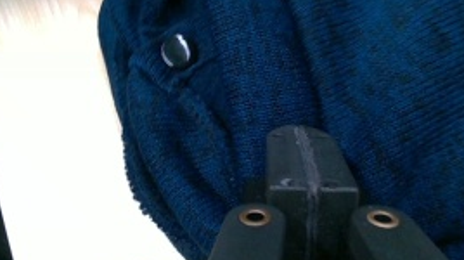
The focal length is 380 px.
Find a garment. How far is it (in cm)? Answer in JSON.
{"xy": [419, 37], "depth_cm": 14.6}
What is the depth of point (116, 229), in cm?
14.7
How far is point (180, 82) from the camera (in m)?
0.166
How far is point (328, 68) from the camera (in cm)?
15.0
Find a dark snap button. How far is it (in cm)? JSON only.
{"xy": [177, 54], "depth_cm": 16.9}
